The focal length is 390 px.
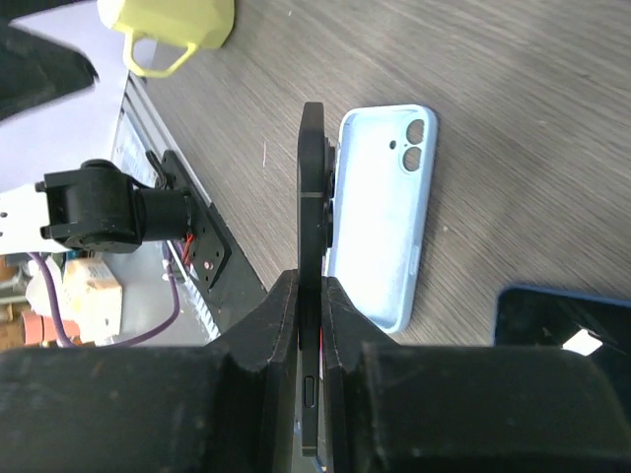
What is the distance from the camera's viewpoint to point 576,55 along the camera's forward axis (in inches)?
7.27

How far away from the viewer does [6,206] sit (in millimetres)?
358

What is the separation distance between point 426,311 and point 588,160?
0.125 metres

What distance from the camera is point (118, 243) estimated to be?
0.393 meters

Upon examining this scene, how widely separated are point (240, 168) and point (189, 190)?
0.099m

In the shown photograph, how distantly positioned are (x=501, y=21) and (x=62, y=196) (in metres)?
0.392

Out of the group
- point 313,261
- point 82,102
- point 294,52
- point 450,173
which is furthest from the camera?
point 82,102

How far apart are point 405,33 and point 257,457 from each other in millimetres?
263

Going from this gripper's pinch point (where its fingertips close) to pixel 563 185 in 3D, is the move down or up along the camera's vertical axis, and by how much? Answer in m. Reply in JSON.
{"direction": "up", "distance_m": 0.043}

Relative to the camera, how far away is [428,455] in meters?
0.029

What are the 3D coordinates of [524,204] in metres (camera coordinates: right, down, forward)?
(0.111, -0.017, 0.205)

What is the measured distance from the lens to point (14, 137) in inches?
23.66

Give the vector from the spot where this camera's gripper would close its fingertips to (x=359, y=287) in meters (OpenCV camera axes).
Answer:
(0.035, 0.020, 0.141)

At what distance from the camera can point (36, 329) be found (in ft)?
2.344

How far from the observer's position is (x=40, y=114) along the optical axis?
602 millimetres

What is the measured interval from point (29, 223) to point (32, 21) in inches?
13.31

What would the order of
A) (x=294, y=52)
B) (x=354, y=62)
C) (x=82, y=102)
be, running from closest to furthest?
(x=354, y=62) < (x=294, y=52) < (x=82, y=102)

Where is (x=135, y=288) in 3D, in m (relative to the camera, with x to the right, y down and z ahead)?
(-0.308, 0.088, 0.651)

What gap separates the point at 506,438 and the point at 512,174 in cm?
20.7

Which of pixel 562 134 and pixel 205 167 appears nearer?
pixel 562 134

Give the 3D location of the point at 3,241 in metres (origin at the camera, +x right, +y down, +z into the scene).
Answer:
(-0.290, 0.005, 0.353)

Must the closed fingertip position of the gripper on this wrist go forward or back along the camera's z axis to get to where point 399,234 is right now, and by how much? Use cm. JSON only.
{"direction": "forward", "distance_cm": 11.1}

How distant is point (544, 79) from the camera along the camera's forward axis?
0.640ft

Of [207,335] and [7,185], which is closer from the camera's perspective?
[207,335]

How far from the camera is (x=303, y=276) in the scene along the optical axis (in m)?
0.119

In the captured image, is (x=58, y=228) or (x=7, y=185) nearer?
(x=58, y=228)

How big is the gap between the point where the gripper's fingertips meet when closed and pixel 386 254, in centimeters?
13.0
